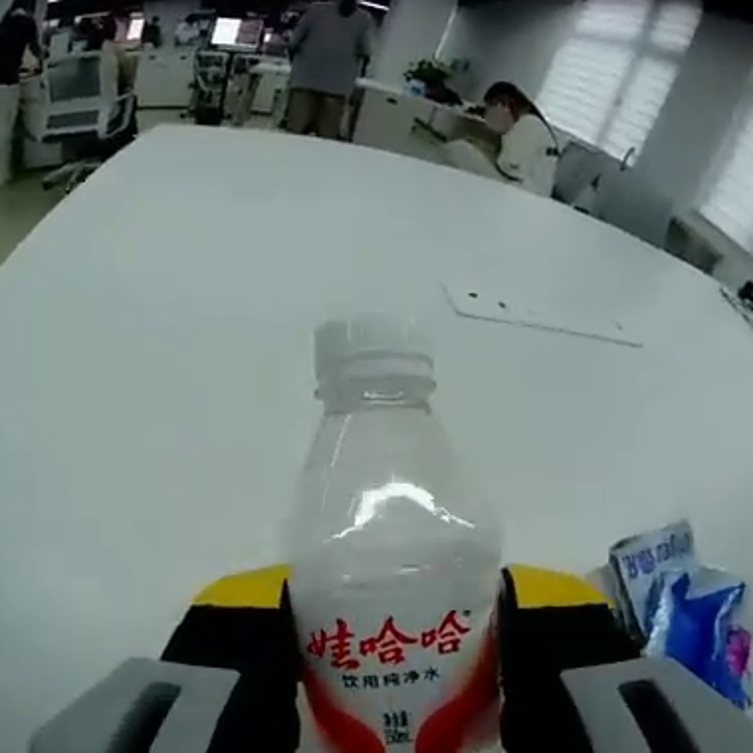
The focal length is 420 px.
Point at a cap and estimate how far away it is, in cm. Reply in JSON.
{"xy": [357, 347], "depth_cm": 9.3}
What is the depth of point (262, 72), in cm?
235.0
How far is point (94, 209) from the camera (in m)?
0.35
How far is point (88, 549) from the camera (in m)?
0.15
